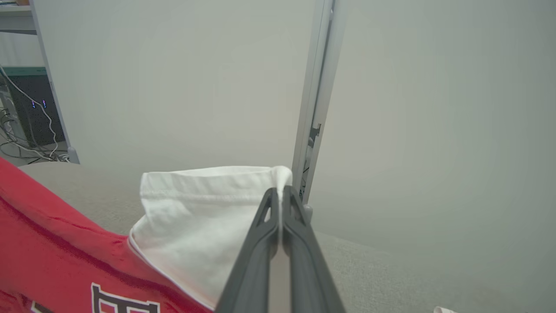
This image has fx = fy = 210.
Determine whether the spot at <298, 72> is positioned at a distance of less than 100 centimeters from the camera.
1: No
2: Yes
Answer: 2: Yes
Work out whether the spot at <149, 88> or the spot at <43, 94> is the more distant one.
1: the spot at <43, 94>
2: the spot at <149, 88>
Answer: 1: the spot at <43, 94>
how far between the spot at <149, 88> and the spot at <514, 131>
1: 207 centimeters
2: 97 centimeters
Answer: 2: 97 centimeters
